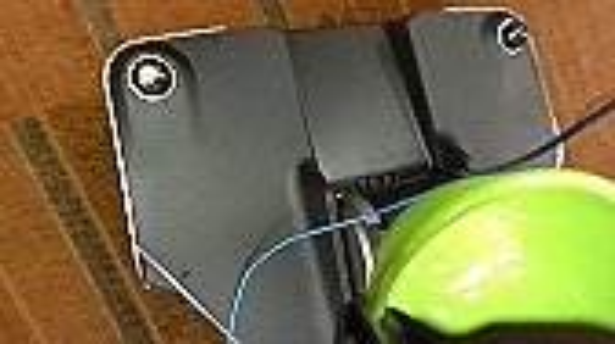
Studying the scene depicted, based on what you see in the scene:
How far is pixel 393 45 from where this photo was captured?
1.656 feet

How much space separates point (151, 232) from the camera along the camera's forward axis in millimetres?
379

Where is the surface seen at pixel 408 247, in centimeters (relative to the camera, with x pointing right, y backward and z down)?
(3.7, -12.2, 2.7)

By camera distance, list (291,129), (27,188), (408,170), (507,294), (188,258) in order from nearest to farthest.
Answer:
(507,294) < (188,258) < (291,129) < (408,170) < (27,188)

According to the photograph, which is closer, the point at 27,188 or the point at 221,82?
the point at 221,82

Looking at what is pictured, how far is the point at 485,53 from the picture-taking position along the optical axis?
0.524 metres

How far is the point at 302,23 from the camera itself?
29.72 inches

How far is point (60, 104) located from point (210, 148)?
42.8 cm

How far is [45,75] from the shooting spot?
62.8cm

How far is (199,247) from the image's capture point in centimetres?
38.7

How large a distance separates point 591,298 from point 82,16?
0.827 meters

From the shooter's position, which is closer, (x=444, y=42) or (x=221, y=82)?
(x=221, y=82)

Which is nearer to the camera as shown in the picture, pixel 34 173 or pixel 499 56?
pixel 499 56

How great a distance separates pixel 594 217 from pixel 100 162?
72.8 centimetres

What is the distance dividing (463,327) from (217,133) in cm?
34.5

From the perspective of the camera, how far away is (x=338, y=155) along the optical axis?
1.505ft

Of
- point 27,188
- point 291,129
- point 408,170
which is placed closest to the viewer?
point 291,129

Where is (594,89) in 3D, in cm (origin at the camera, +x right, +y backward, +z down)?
(85.7, -98.9, -24.7)

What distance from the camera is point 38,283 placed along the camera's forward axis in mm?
625

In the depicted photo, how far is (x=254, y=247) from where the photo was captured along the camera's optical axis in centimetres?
39.4

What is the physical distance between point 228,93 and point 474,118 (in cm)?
36.7

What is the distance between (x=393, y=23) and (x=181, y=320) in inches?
27.04

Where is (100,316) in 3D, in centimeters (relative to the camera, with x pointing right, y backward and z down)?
(-40.5, -65.0, 28.4)
